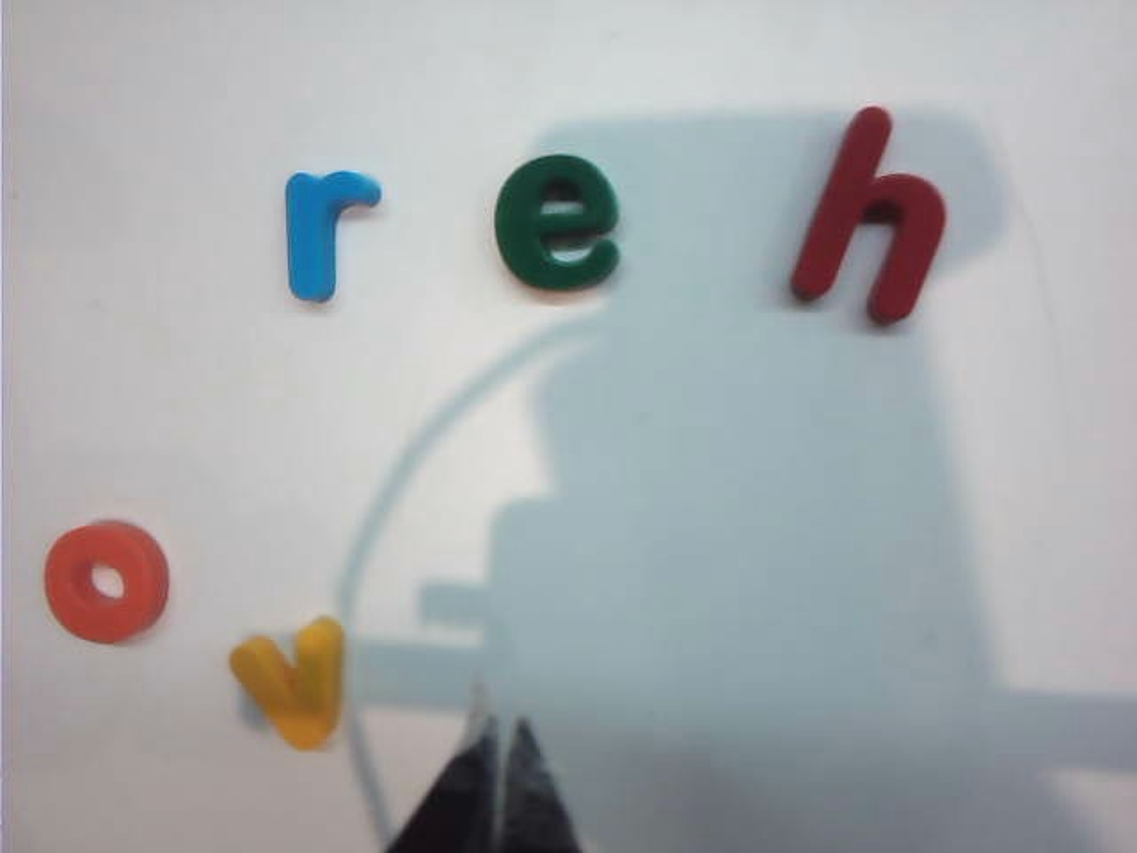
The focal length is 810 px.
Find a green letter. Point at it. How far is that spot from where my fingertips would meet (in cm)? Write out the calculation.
Where the fingertips would meet: pixel (503, 738), depth ≈ 9.6 cm
Green letter: pixel (526, 230), depth ≈ 14.4 cm
Ahead = object depth - fingertip depth = 14.4 - 9.6 = 4.8 cm
Right of the fingertips ≈ 0.0 cm
Down from the fingertips ≈ -7.2 cm
Distance = √(ahead² + right² + down²) = √(4.8² + 0.0² + (-7.2)²) = 8.7 cm
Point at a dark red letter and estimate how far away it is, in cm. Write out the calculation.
Location: (858, 196)
Edges: (823, 196), (938, 239)
Apparent size = √((938 - 823)² + (239 - 196)²) = 123 px
Actual size ≈ 2.0 cm
Distance = focal length × actual size / apparent size = 810 × 2.0 / 123 = 13.2 cm
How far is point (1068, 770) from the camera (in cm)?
14.2
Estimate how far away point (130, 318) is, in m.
0.164
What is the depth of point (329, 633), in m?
0.159
